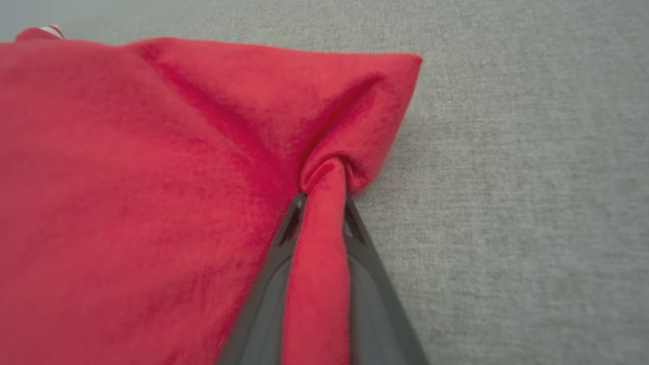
| point [510, 204] camera distance | 9 centimetres |
| point [594, 97] camera distance | 11 centimetres |
| point [189, 26] camera distance | 21 centimetres |
| point [328, 126] camera distance | 9 centimetres |
| point [384, 19] camera distance | 17 centimetres |
| point [99, 22] camera distance | 27 centimetres |
| camera-to-point [180, 30] distance | 21 centimetres |
| estimated 3D distance, point [180, 30] to point [99, 22] | 13 centimetres |
